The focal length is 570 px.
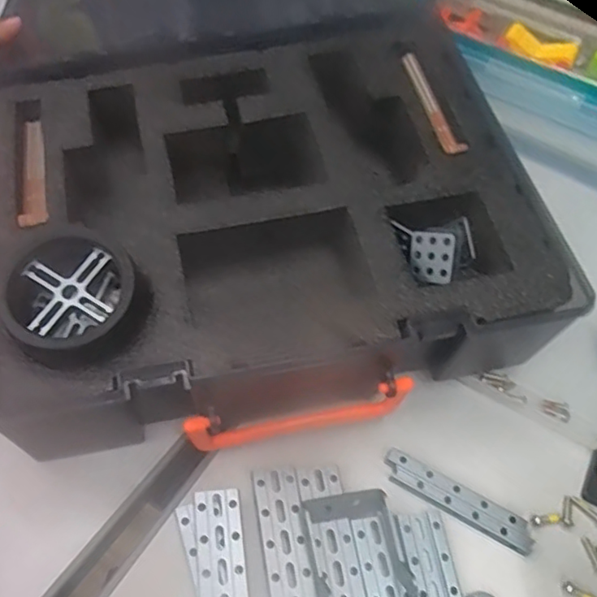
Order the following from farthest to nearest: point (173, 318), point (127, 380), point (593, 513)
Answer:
point (593, 513)
point (173, 318)
point (127, 380)

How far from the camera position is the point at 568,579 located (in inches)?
11.68

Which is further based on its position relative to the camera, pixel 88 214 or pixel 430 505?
pixel 88 214

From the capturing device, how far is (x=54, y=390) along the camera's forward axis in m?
0.257

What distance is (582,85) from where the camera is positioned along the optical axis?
483 millimetres

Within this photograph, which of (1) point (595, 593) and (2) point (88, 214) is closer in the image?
(1) point (595, 593)

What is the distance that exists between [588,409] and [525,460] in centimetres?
5.1

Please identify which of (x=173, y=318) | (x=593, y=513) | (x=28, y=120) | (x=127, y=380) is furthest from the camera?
(x=28, y=120)

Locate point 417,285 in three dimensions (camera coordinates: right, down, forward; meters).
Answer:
(0.061, -0.006, 0.299)

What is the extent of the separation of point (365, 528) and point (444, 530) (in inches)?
1.67

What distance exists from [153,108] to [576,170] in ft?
1.079

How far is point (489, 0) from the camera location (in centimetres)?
53.2

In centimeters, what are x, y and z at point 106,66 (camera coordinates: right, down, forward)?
(-12.3, -14.8, 37.0)

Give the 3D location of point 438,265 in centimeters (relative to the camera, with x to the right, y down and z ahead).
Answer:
(7.2, -1.7, 30.6)

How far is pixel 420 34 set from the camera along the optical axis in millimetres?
402

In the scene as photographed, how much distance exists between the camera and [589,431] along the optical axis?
340 millimetres

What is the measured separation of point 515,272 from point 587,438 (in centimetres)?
11.3

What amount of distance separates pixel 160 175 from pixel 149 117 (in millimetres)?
48

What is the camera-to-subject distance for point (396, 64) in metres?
0.386

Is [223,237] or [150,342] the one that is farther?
[223,237]

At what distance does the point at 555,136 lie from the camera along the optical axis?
47.7 centimetres

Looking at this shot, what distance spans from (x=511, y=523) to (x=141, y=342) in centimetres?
21.6

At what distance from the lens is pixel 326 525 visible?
0.292 metres
